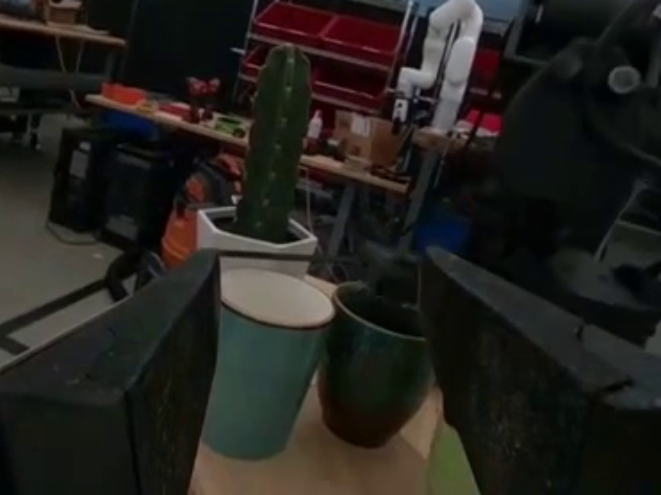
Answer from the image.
Question: Could you estimate how far the green mug at pixel (278, 310) is from the camera?
Answer: The depth is 0.405 meters.

Question: Which side of the fingers is the green mug at pixel (278, 310) on, and how far over?
Answer: Around 0.010 meters left.

